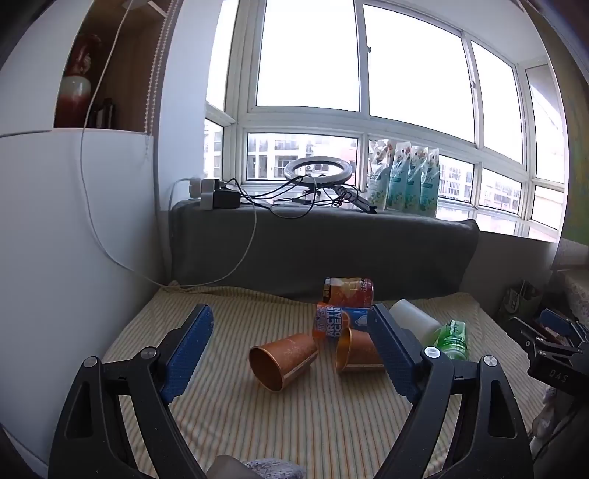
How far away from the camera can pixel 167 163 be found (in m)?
0.514

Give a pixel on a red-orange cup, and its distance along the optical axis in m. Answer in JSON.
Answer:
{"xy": [348, 291], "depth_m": 0.401}

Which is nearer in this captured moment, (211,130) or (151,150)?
(151,150)

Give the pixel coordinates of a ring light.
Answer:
(318,170)

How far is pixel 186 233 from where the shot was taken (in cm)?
50.5

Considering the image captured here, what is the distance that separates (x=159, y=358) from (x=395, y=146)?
2.423ft

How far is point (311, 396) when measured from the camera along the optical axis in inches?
10.13

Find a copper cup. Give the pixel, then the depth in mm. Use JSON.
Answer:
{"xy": [282, 359], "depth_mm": 257}

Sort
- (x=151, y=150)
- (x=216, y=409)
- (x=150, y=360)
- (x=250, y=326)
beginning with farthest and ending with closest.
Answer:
(x=151, y=150), (x=250, y=326), (x=216, y=409), (x=150, y=360)

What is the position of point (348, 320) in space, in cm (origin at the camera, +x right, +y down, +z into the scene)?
(9.4, 12.2, 34.6)

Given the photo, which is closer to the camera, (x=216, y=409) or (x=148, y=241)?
(x=216, y=409)

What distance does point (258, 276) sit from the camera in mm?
513

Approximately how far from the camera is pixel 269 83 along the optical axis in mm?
1031

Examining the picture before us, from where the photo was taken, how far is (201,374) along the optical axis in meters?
0.278

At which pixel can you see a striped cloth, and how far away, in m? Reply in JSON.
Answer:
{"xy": [295, 424], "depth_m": 0.213}

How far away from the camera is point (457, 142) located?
1.029 meters

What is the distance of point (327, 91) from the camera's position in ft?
3.402

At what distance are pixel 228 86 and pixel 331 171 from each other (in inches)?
30.15

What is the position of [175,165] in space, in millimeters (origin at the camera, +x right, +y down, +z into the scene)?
(-324, -224, 553)

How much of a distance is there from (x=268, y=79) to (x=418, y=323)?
51.67 inches

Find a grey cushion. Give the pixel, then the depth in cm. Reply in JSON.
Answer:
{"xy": [324, 251], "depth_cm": 49.4}

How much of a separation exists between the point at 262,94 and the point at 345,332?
1.239 m
